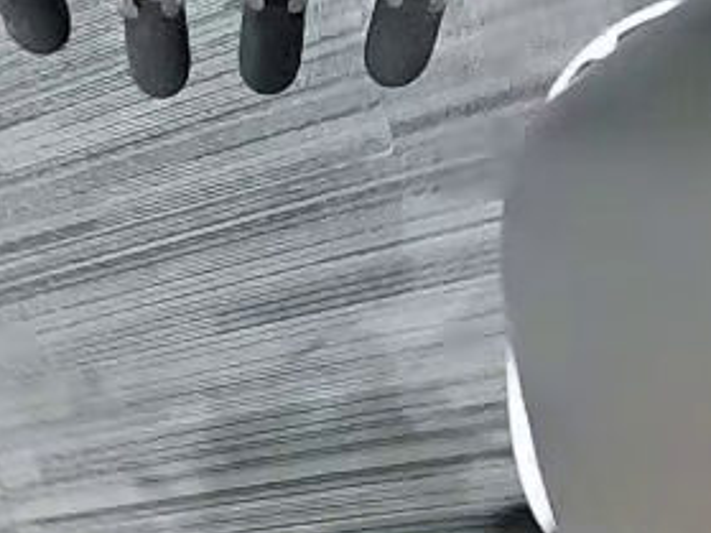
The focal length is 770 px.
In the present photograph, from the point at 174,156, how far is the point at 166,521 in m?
0.328

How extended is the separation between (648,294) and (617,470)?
0.026 metres

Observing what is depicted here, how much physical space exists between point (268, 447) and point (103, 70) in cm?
35.5

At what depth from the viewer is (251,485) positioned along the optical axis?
0.660 metres

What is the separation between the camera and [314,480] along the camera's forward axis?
2.132 ft

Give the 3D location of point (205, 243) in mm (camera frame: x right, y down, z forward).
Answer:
(-127, -20, 641)

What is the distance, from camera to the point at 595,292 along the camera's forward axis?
12.2 centimetres

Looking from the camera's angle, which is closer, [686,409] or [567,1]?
[686,409]

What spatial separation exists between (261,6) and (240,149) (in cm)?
48.0

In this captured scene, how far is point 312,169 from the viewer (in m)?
0.614

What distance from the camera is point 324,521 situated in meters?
0.654

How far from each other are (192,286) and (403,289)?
17.9 centimetres

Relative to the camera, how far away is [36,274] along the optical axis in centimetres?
67.0

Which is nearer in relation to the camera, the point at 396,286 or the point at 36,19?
the point at 36,19

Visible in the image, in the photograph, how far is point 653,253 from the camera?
112 millimetres

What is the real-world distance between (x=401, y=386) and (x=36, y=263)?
0.342 meters

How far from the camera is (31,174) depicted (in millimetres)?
661

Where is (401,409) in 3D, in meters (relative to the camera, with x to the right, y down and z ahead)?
(0.034, 0.114, 0.627)

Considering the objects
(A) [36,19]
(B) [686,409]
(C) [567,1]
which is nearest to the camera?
(B) [686,409]

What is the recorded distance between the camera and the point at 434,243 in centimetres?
60.0

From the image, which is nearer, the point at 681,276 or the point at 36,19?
the point at 681,276

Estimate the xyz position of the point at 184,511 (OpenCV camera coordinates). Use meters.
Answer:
(-0.153, 0.220, 0.673)

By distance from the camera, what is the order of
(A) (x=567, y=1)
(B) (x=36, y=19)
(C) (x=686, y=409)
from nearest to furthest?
(C) (x=686, y=409)
(B) (x=36, y=19)
(A) (x=567, y=1)
